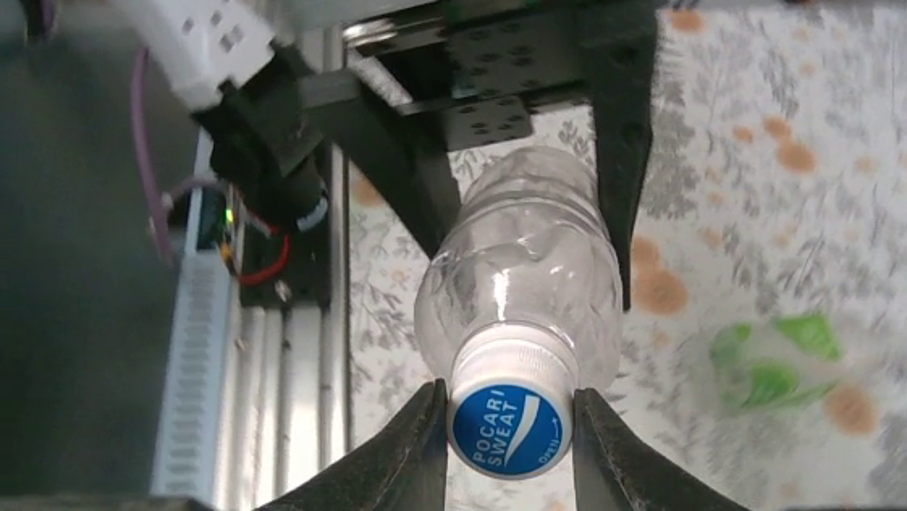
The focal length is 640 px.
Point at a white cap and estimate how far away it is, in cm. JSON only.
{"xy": [514, 372], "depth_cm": 14.1}
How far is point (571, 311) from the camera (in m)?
0.18
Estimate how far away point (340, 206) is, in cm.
55.4
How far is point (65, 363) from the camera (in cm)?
47.2
